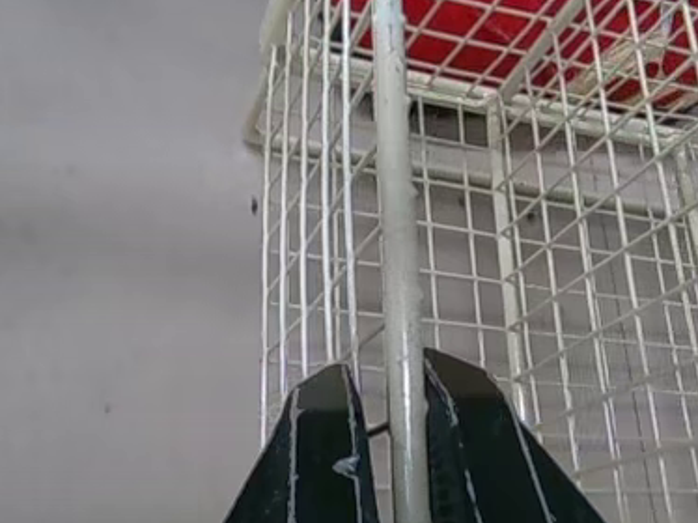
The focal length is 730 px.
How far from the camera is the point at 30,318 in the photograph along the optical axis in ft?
0.559

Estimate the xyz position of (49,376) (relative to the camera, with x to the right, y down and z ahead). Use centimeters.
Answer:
(-7.1, 2.7, 16.7)

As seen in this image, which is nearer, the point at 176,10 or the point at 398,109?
the point at 398,109

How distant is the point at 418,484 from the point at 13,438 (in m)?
0.121

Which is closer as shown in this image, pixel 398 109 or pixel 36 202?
pixel 398 109

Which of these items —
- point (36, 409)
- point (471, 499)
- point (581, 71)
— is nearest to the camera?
point (471, 499)

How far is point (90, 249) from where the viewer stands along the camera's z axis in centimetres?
18.3

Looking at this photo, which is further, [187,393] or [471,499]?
[187,393]

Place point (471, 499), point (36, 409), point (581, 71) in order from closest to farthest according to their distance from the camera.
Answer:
point (471, 499), point (36, 409), point (581, 71)

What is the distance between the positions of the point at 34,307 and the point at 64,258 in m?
0.015

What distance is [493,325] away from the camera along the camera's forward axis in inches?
8.22

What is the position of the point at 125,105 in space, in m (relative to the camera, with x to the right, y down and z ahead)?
(-0.062, -0.043, 0.202)

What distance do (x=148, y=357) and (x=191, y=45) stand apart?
0.316ft

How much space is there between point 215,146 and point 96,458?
3.61 inches

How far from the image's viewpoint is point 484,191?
0.720 ft

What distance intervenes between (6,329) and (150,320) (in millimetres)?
34

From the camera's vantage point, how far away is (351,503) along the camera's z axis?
6.4cm

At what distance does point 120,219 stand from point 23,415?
0.182ft

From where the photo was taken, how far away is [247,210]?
0.668 feet

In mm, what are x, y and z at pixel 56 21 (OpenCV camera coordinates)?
(-82, -67, 204)

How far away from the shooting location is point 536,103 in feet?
0.701

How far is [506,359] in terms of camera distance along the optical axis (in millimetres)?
206

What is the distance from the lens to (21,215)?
179 millimetres
